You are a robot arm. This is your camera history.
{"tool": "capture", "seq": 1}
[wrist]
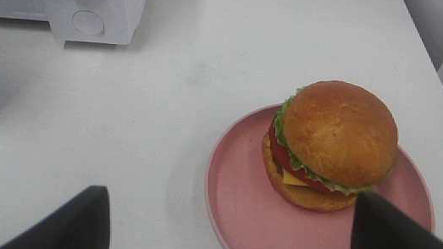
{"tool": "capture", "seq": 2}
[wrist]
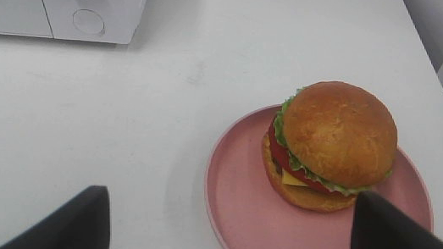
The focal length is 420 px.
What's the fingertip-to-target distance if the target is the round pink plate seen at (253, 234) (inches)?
9.7
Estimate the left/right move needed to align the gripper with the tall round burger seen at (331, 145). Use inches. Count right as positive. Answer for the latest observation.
+3.0
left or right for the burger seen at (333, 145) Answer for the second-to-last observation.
right
